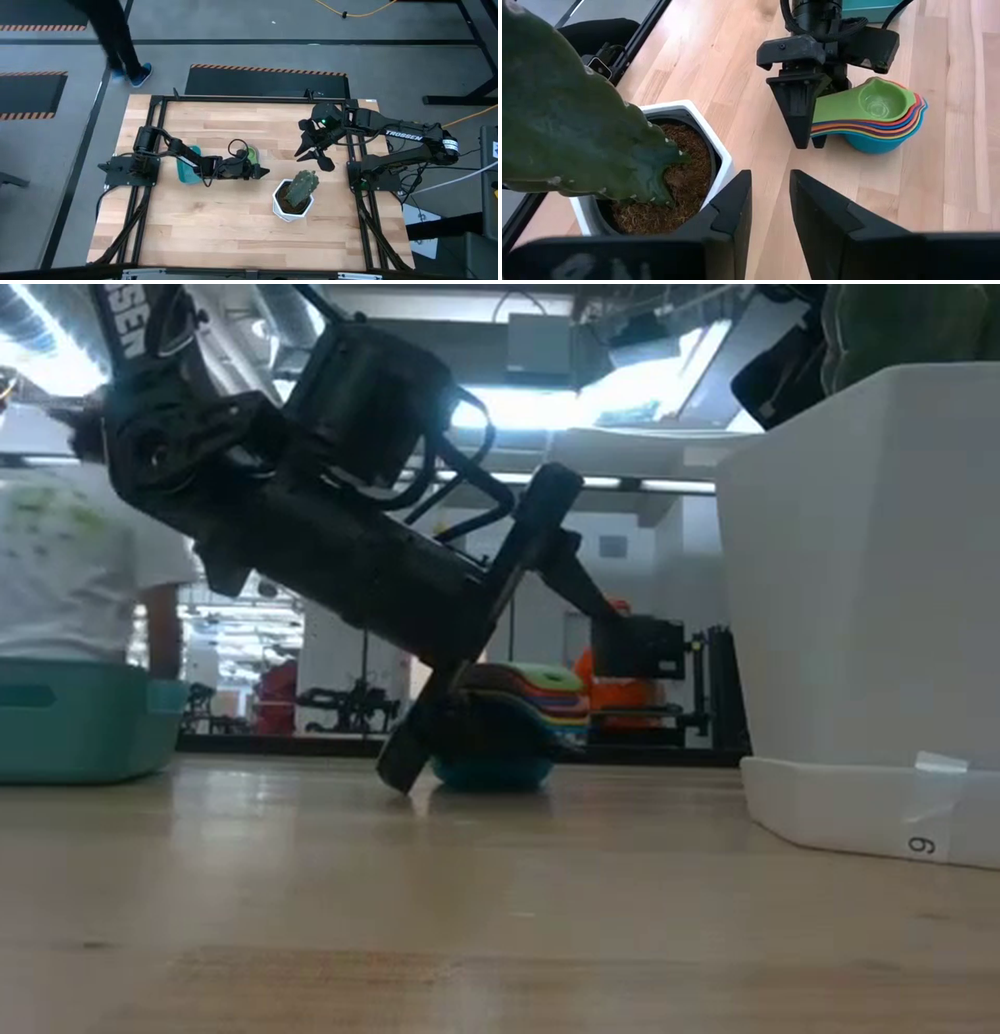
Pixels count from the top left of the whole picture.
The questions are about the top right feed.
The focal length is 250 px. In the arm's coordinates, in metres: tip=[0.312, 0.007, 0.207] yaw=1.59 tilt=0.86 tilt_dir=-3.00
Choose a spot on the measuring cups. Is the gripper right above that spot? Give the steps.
Measuring cups: at (874, 117)
Where the gripper would land: (784, 237)
Gap right in the image ≈ 0.107 m
Gap up in the image ≈ 0.115 m
Image right, in the arm's axes = (cos(yaw), sin(yaw)) = (cos(1.59), sin(1.59)) = (-0.019, 1.000)
Image up, in the arm's axes = (-sin(yaw), cos(yaw)) = (-1.000, -0.019)
Move = gap right × image right + gap up × image up = 0.107 × (-0.019, 1.000) + 0.115 × (-1.000, -0.019) = (-0.117, 0.105) m
Target = tip + move = (0.312, 0.007) + (-0.117, 0.105) = (0.195, 0.112) m
Length of the move = √((-0.117)² + 0.105²) = 0.157 m
Lined up (within 0.02 m)? 0.157 ≥ 0.02, so no
